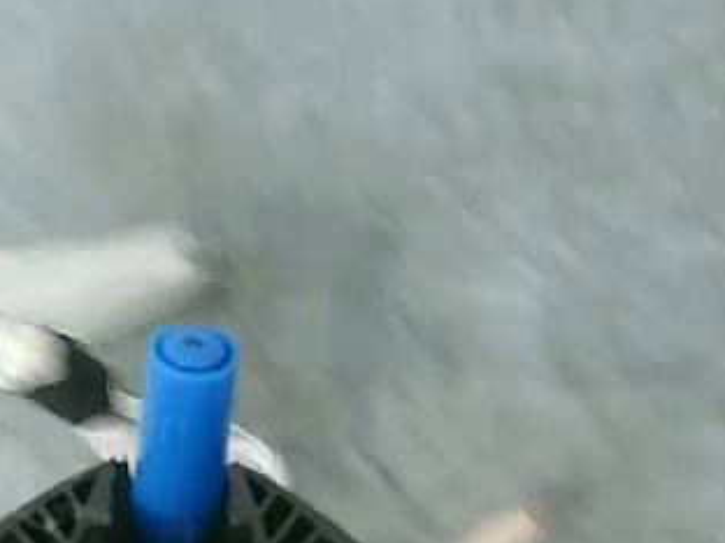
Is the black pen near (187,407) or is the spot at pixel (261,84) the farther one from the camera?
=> The spot at pixel (261,84)
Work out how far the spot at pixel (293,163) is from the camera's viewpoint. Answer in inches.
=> 15.9 inches
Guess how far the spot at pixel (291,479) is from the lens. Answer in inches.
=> 14.1 inches
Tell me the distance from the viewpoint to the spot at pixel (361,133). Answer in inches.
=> 15.7 inches
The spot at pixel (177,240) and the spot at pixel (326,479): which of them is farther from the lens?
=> The spot at pixel (177,240)
